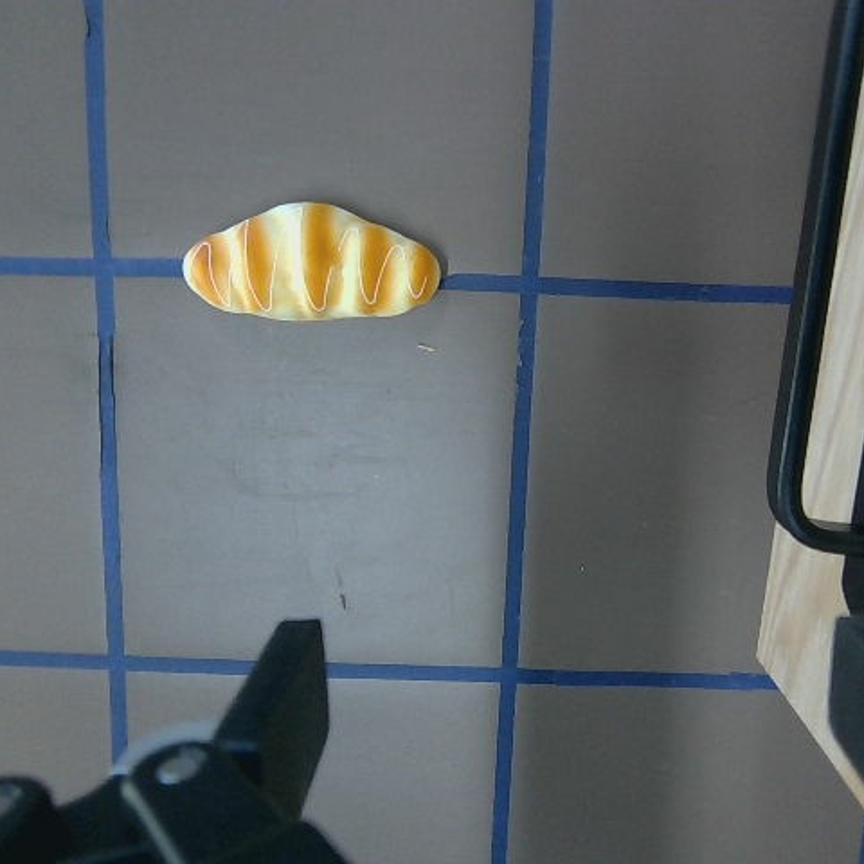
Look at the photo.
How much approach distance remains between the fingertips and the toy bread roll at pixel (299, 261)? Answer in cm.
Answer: 25.0 centimeters.
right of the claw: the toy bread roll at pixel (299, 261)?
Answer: Nope.
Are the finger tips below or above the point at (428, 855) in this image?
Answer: Above.
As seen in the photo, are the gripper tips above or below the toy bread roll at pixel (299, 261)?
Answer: Below.
